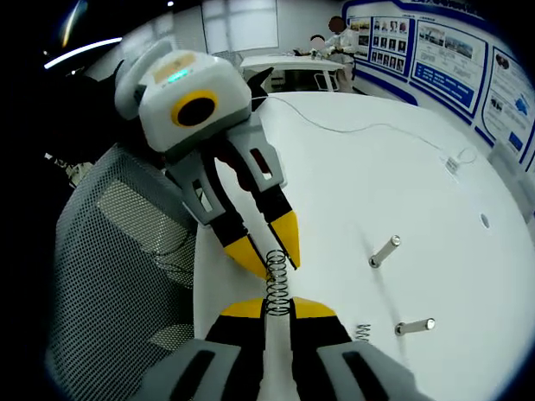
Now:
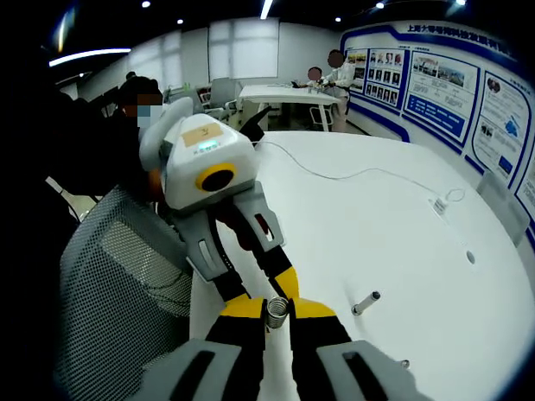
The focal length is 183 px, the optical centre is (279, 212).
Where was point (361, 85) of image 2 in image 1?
[366, 53]
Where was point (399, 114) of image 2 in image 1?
[407, 81]
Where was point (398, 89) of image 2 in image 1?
[404, 57]
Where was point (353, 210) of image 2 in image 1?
[363, 159]
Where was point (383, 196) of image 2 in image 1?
[393, 149]
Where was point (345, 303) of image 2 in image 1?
[362, 255]
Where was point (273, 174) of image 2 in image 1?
[277, 128]
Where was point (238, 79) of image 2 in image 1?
[238, 52]
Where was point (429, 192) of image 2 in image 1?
[440, 151]
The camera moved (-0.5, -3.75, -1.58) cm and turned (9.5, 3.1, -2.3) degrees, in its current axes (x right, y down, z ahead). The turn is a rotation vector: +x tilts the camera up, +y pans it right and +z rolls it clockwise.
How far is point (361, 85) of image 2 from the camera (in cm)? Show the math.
Match in image 1: (366, 53)
Lens distortion: too large to triangulate
Estimated depth ≈ 278.6 cm
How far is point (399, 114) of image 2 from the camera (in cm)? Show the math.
Match in image 1: (407, 81)
Lens distortion: too large to triangulate
Estimated depth ≈ 207.8 cm
